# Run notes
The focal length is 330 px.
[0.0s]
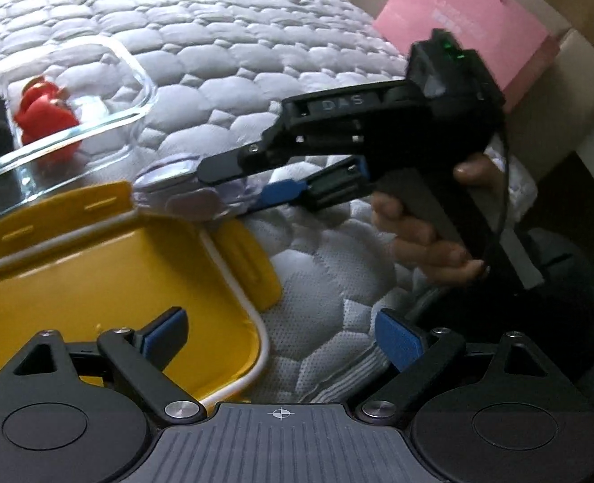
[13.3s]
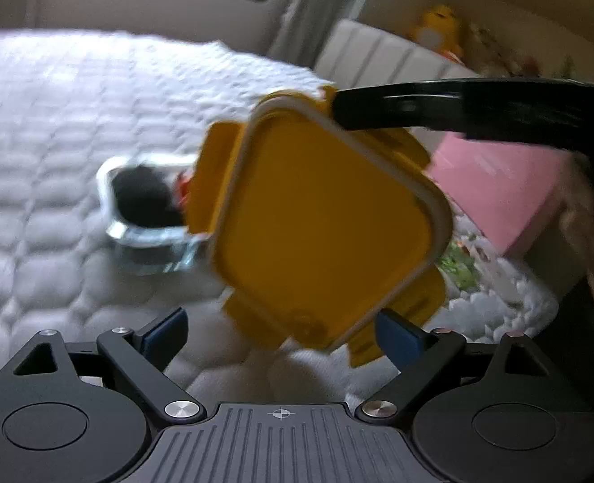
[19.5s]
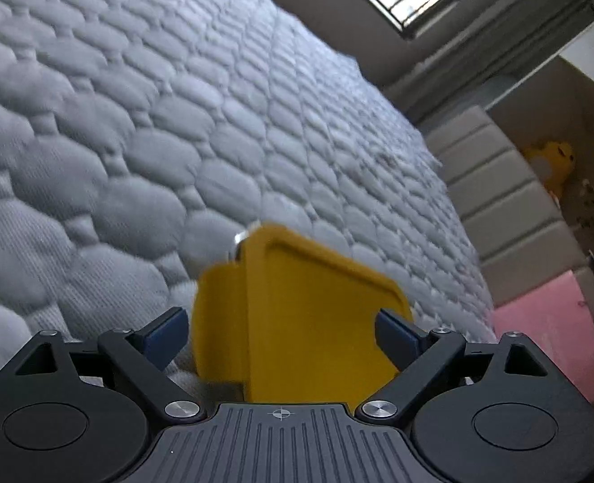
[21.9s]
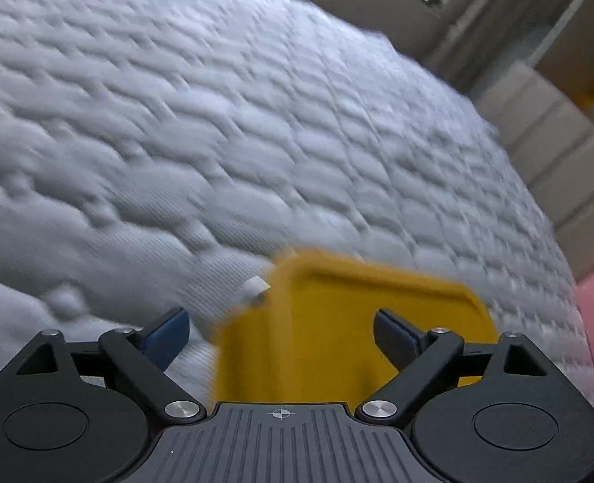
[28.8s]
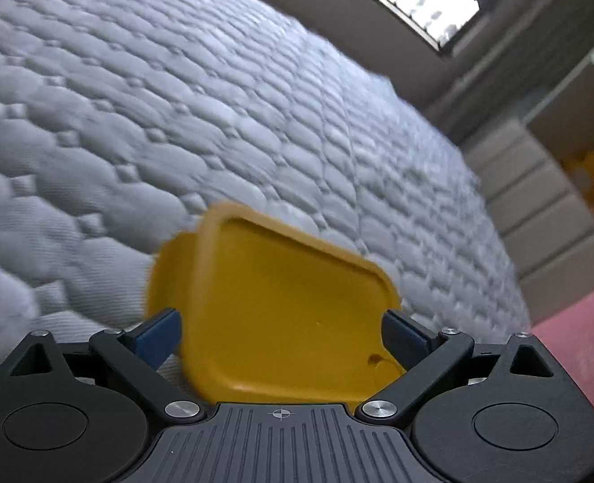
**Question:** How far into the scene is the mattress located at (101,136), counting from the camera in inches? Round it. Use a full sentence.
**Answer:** In this image, the depth of the mattress located at (101,136) is roughly 11 in.

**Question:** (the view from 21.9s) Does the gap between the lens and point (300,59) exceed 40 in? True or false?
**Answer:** False.

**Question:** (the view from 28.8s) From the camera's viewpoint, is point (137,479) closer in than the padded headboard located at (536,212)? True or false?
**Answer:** True.

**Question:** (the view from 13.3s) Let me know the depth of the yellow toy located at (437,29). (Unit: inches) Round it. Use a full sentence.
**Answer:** From where the picture was taken, the yellow toy located at (437,29) is about 54 in away.

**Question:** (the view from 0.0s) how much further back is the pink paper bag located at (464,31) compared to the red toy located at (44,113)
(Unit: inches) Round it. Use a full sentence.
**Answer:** Taking the red toy located at (44,113) as the reference, the pink paper bag located at (464,31) is farther away by 12 in.

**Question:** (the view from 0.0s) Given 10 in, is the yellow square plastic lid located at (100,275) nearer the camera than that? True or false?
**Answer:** True.

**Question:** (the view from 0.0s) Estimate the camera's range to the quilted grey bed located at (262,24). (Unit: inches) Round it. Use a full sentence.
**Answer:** Looking through the camera, the quilted grey bed located at (262,24) is about 18 in away.

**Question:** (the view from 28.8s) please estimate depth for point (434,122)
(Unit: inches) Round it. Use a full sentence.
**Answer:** The camera is separated from point (434,122) by 76 in.

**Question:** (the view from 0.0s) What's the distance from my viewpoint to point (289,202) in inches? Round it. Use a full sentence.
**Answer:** Point (289,202) is at a depth of 10 in.

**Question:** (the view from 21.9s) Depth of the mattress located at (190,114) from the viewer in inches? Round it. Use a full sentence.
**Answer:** From where the picture was taken, the mattress located at (190,114) is about 12 in away.

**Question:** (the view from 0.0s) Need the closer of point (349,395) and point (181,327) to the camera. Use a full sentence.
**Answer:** In the depth comparison of point (349,395) and point (181,327), the closer one is point (181,327).

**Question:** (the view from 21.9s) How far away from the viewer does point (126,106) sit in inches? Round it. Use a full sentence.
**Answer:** In camera coordinates, point (126,106) has a depth of 11 in.

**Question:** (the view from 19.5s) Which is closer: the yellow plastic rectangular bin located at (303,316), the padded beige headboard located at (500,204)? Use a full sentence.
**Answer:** Out of the yellow plastic rectangular bin located at (303,316) and the padded beige headboard located at (500,204), closest to the camera is the yellow plastic rectangular bin.

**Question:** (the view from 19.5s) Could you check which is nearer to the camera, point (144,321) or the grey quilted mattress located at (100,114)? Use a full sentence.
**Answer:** Between point (144,321) and the grey quilted mattress located at (100,114), the one more in the foreground is point (144,321).

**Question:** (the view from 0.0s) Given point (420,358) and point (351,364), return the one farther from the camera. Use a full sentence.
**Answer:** Checking point (420,358) against point (351,364), the farther from the camera turns out to be point (351,364).

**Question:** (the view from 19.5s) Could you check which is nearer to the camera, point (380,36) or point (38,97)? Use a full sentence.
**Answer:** Out of point (380,36) and point (38,97), closest to the camera is point (38,97).

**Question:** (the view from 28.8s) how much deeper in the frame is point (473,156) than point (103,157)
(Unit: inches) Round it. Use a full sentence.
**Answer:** The range offset of point (473,156) beyond point (103,157) is 42 in.

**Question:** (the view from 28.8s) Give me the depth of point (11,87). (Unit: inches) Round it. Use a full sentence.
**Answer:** The range from the camera to point (11,87) is 9 in.

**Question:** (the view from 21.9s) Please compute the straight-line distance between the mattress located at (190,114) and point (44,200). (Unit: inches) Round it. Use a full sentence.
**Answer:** The 3D distance between the mattress located at (190,114) and point (44,200) comes to 7 in.

